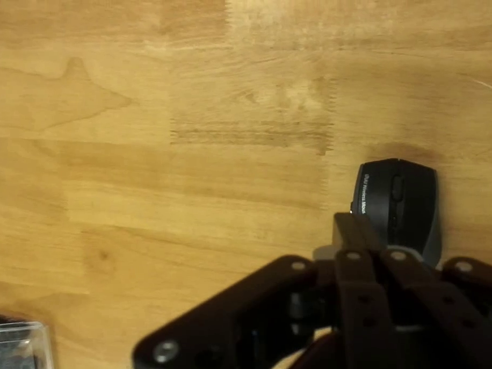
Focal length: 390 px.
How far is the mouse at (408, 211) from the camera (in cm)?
27.2
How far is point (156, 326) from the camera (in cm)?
39.0
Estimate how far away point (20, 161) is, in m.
0.377
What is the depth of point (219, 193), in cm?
33.6
